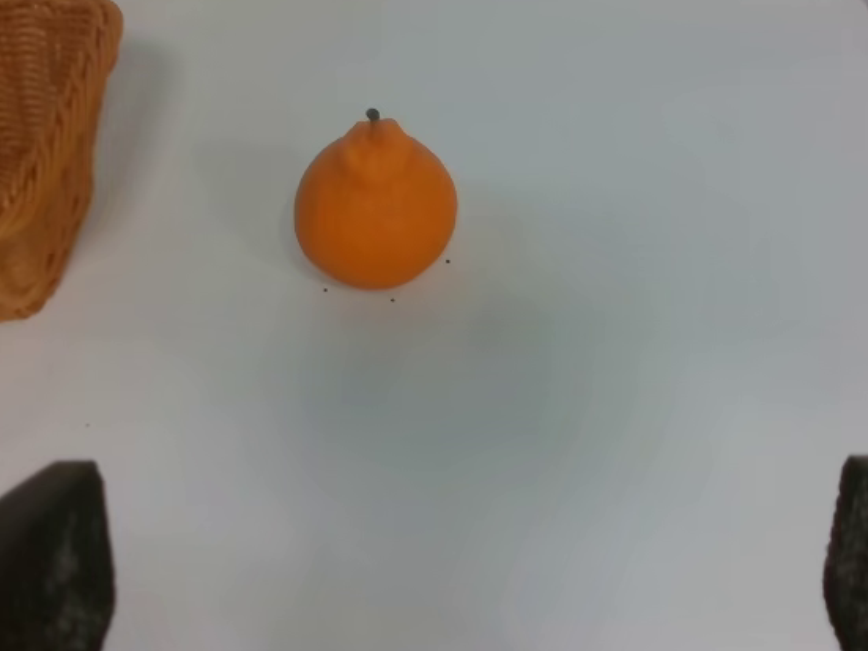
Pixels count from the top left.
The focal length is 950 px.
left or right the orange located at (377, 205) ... left
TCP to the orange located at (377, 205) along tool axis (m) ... 0.331
